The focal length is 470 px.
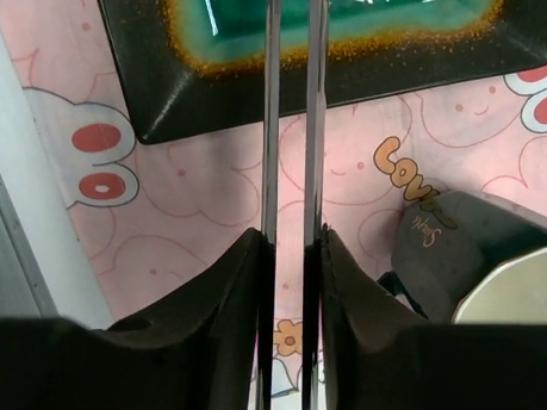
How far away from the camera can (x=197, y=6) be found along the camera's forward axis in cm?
22.1

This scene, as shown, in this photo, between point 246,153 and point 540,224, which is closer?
point 540,224

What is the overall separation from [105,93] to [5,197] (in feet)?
0.255

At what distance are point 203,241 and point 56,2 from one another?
5.46 inches

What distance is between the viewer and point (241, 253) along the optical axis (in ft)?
0.398

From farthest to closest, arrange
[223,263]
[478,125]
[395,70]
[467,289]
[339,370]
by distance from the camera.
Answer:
[478,125] > [395,70] > [467,289] > [223,263] > [339,370]

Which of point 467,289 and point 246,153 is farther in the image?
point 246,153

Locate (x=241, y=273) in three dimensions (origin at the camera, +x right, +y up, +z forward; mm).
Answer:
(-7, -16, 110)

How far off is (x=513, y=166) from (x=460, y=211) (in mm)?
76

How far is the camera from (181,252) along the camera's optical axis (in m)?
0.267

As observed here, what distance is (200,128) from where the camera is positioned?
0.732ft

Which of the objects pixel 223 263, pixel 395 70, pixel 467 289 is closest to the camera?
pixel 223 263

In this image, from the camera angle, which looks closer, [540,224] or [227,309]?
[227,309]

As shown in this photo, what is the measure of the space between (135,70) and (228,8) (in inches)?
2.09

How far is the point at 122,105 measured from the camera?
9.52 inches

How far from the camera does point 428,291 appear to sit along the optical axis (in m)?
0.190

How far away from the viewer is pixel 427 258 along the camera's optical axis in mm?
200

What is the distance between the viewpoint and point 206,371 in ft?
0.251

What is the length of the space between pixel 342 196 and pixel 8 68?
7.08 inches

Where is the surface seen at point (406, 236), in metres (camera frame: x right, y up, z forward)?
(0.066, -0.016, 0.228)

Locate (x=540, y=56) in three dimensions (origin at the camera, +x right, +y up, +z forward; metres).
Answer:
(0.130, 0.072, 0.214)

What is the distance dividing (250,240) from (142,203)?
13.8 cm

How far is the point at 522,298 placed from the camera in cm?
16.8
